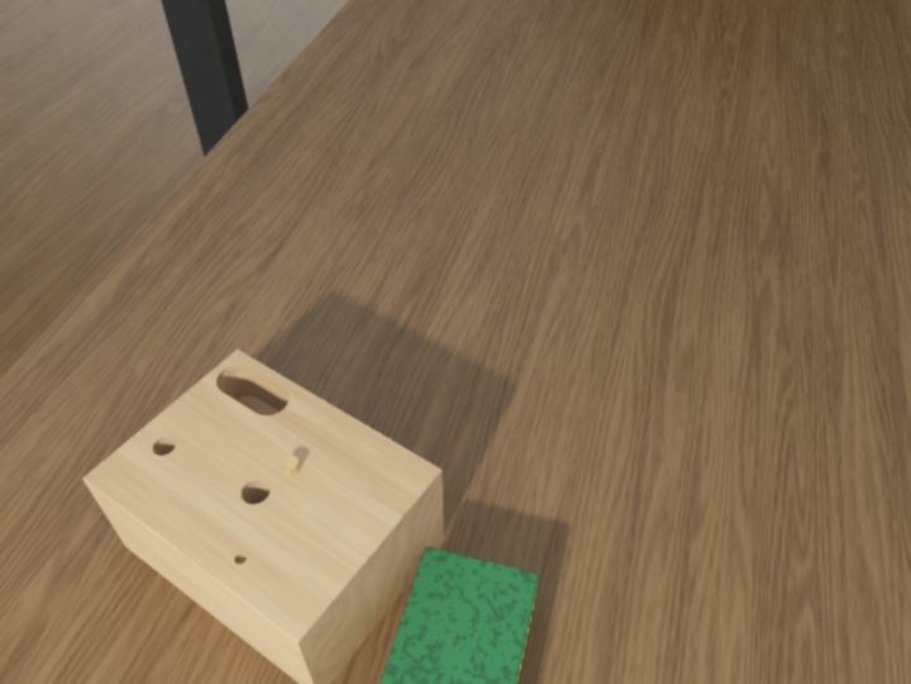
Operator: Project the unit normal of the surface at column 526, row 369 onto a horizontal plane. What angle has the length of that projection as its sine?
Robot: ~0°.
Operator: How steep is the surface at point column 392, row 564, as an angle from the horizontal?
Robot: ~90°.
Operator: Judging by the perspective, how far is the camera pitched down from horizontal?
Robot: ~47°.
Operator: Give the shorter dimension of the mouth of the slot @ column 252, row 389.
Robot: ~0.02 m.
